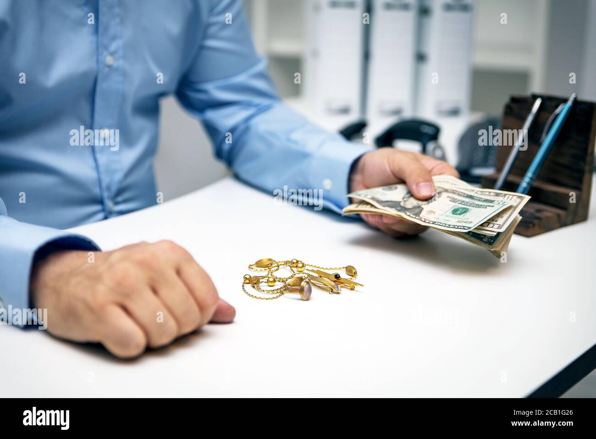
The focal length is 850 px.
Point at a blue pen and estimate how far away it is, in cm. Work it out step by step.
Position in the image: (545, 148)
Edges: (521, 192), (574, 93)
Span in the image = √((574 − 521)² + (192 − 93)²) = 112 px
Real span ≈ 10.7 cm
Depth = focal length × real span / span in the image = 850 × 10.7 / 112 = 81.2 cm
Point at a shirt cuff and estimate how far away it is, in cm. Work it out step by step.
Position in the image: (335, 170)
Edges: (326, 207), (342, 137)
Span in the image = √((342 − 326)² + (207 − 137)²) = 72 px
Real span ≈ 7.2 cm
Depth = focal length × real span / span in the image = 850 × 7.2 / 72 = 85.0 cm
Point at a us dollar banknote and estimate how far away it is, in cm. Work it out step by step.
Position in the image: (473, 234)
Edges: (350, 195), (518, 222)
Span in the image = √((518 − 350)² + (222 − 195)²) = 170 px
Real span ≈ 14.5 cm
Depth = focal length × real span / span in the image = 850 × 14.5 / 170 = 72.5 cm
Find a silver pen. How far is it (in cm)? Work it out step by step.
Position in the image: (518, 145)
Edges: (496, 188), (539, 97)
Span in the image = √((539 − 496)² + (188 − 97)²) = 101 px
Real span ≈ 9.9 cm
Depth = focal length × real span / span in the image = 850 × 9.9 / 101 = 83.3 cm
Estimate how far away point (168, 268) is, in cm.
60.2
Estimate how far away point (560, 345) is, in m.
0.612
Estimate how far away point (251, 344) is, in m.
0.613
